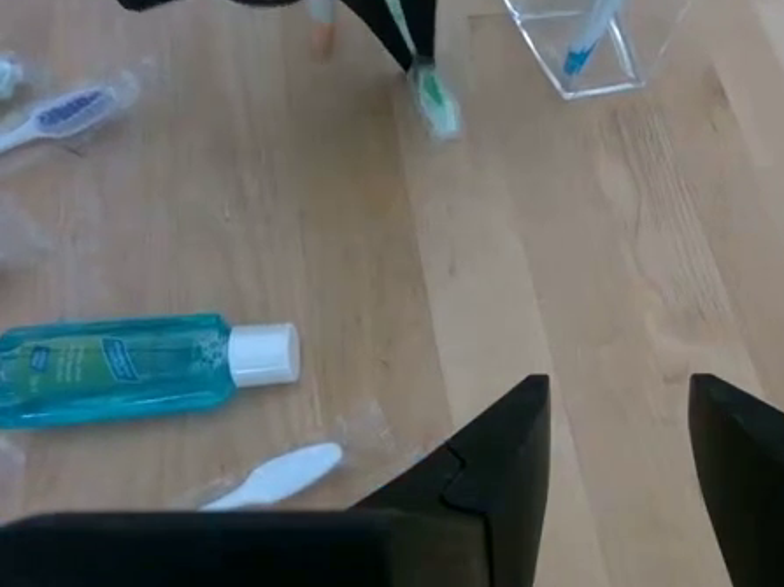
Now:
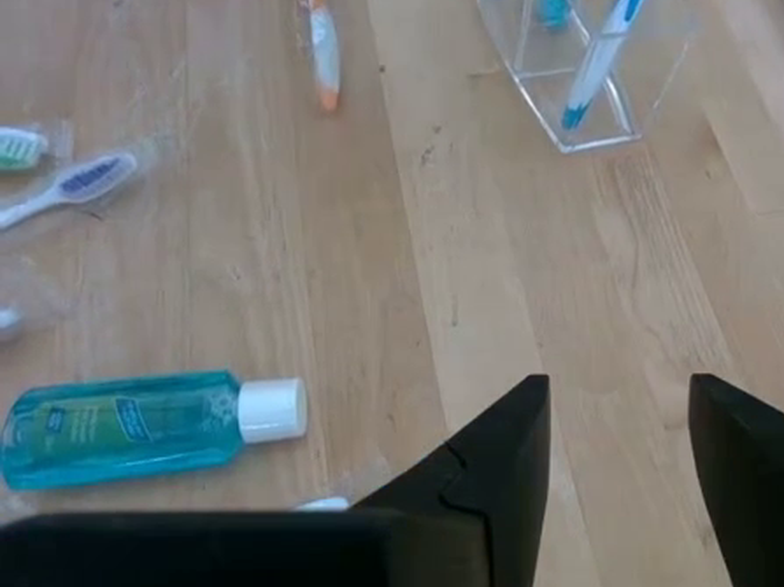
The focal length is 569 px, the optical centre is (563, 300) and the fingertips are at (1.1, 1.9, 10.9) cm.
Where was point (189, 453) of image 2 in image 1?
[180, 396]
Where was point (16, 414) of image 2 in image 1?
[2, 352]
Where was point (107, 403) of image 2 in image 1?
[94, 343]
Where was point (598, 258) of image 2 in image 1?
[600, 208]
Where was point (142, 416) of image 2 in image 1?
[130, 356]
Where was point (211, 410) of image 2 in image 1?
[201, 353]
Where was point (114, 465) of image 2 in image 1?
[103, 405]
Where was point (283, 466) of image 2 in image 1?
[276, 410]
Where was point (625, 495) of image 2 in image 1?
[623, 447]
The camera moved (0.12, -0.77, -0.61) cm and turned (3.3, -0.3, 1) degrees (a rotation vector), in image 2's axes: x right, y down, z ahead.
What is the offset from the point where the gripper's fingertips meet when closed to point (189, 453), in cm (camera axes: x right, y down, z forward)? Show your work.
Match in image 1: (180, 396)
Lens distortion: small
Without the rotation = (180, 396) rotated by (-3.3, 0.3, -1) degrees = (182, 436)
Shift in y = 436 − 453 = -17 px
Pixels from centre = 436 − 300 = 136 px
Depth = (focal length × move down − pixels from centre × move ahead) / shift = (569 × (-0.77) − 136 × (-0.61)) / (-17) = (-438.13 − (-82.96)) / (-17) = -355.17 / (-17) = 20.9 cm
Right of the camera ≈ -13.9 cm
Down from the camera ≈ 5.7 cm
Offset = (right, down, depth) − fingertips = (-13.9, 5.7, 20.9) − (1.1, 1.9, 10.9) = (-15.0, 3.8, 10.0) cm
If I closed now, would that point be between the fingertips? no
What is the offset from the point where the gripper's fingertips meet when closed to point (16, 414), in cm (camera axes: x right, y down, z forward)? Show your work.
Match in image 1: (2, 352)
Lens distortion: small
Without the rotation = (2, 352) rotated by (-3.3, 0.3, -1) degrees = (5, 395)
Shift in y = 395 − 414 = -19 px
Pixels from centre = 395 − 300 = 95 px
Depth = (focal length × move down − pixels from centre × move ahead) / shift = (569 × (-0.77) − 95 × (-0.61)) / (-19) = (-438.13 − (-57.95)) / (-19) = -380.18 / (-19) = 20.0 cm
Right of the camera ≈ -19.5 cm
Down from the camera ≈ 4.1 cm
Offset = (right, down, depth) − fingertips = (-19.5, 4.1, 20.0) − (1.1, 1.9, 10.9) = (-20.6, 2.2, 9.1) cm
If I closed now, would that point be between the fingertips? no
